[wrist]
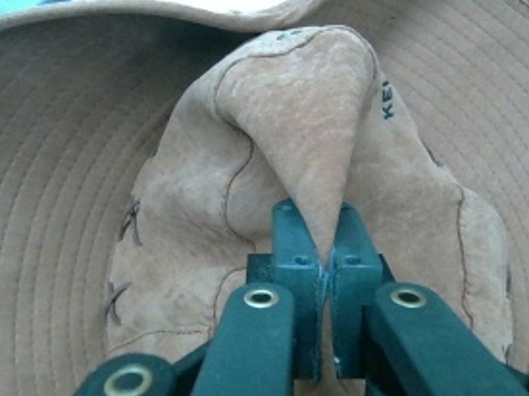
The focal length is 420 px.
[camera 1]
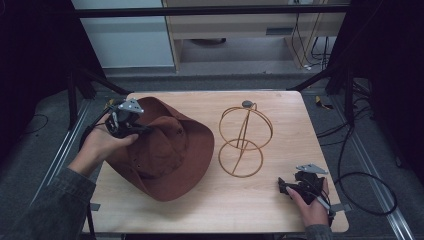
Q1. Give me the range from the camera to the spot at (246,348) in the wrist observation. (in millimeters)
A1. 62

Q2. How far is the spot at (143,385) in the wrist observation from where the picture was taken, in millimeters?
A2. 57

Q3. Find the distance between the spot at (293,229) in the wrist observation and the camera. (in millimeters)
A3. 98

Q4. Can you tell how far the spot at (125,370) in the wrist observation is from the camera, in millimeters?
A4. 60

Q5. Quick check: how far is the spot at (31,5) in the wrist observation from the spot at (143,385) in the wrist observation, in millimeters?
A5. 1519

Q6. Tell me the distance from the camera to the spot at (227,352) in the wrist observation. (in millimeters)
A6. 61

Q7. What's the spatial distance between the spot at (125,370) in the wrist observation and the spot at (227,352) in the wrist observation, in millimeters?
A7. 15

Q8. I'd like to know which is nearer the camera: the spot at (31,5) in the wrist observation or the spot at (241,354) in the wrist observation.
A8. spot at (241,354) in the wrist observation

